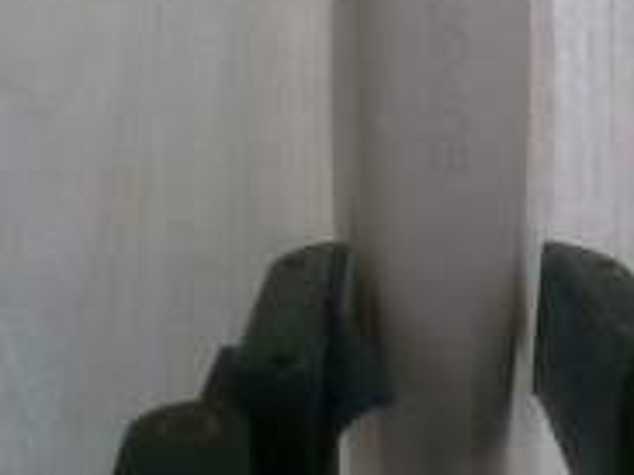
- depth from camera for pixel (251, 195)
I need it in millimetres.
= 118
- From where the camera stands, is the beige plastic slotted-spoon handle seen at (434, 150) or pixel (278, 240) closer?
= beige plastic slotted-spoon handle seen at (434, 150)
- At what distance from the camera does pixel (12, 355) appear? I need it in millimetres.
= 122
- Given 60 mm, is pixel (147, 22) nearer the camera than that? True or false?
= False
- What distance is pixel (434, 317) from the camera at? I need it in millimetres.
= 89
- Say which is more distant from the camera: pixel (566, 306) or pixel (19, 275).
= pixel (19, 275)
